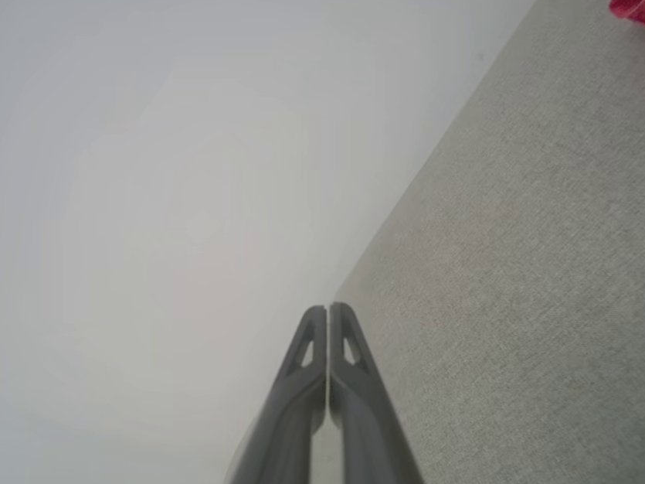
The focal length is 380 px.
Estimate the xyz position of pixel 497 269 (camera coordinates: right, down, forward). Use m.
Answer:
(0.108, 0.017, 0.234)

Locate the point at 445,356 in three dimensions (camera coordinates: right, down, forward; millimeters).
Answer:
(79, 74, 244)

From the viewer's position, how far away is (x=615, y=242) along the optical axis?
0.18 meters

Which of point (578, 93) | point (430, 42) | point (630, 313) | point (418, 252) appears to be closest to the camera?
point (630, 313)

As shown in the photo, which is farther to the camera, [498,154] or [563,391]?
[498,154]

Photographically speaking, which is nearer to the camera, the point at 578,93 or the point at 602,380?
the point at 602,380

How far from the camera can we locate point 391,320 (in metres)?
0.32

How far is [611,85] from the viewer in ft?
0.70

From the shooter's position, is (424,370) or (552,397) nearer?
(552,397)

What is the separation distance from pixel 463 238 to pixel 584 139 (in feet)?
0.31

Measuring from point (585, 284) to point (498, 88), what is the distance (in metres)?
0.22

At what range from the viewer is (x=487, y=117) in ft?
1.07

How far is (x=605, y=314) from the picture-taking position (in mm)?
167

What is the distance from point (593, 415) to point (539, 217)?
0.359ft

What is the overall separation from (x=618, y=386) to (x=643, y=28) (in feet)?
0.65

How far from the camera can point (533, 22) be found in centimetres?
32.9

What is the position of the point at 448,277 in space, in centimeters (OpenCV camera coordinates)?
(9.1, 2.6, 27.4)

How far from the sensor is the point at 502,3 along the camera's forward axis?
1.693 feet

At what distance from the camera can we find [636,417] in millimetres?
143

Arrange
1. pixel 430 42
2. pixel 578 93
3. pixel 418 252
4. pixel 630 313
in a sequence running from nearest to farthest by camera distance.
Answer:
pixel 630 313 → pixel 578 93 → pixel 418 252 → pixel 430 42

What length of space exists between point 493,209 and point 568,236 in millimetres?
66

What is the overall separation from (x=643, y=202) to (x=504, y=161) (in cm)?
11.1

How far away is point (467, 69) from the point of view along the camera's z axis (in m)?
0.56
